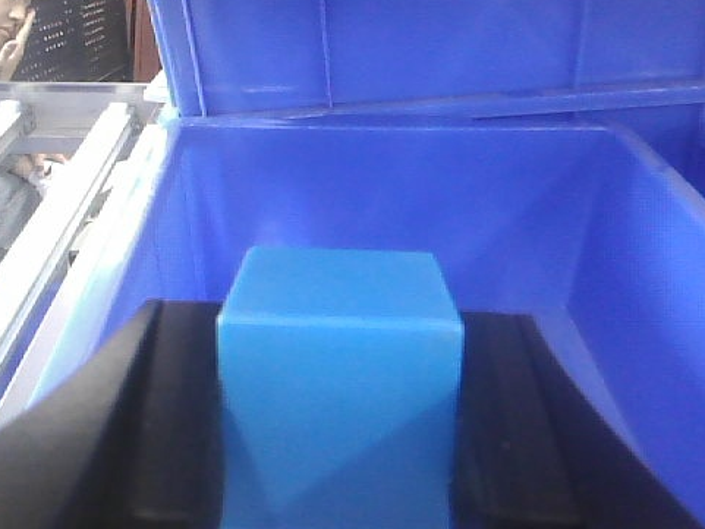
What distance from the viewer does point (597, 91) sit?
1.847 feet

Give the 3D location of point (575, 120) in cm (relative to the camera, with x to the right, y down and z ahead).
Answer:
(17.4, -11.3, 57.1)

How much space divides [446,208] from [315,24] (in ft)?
0.595

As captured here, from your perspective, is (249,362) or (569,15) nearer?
(249,362)

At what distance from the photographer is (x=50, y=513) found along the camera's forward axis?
0.214 feet

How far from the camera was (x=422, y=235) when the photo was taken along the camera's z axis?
1.988 ft

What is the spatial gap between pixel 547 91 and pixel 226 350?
514 mm

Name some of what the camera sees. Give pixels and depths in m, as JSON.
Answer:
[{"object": "blue block", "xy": [339, 390], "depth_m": 0.106}, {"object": "big blue bin", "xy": [686, 324], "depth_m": 0.454}]

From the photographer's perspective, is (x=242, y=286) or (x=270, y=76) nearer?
(x=242, y=286)

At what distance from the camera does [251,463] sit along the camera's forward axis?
0.111 m

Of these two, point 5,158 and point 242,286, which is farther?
point 5,158

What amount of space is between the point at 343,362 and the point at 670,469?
17.06 inches

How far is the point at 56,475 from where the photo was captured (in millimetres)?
71

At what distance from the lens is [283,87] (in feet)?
1.815

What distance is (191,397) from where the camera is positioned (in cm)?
9.6

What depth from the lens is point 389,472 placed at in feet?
0.366

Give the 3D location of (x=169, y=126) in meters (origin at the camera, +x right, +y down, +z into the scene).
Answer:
(-0.139, -0.105, 0.542)
